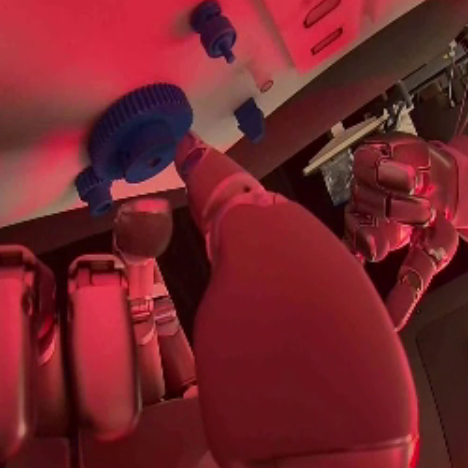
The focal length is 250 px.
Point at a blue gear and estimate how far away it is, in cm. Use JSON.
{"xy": [137, 137], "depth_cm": 11.7}
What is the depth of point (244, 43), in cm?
11.6
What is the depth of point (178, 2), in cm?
7.5
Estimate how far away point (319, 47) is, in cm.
13.6
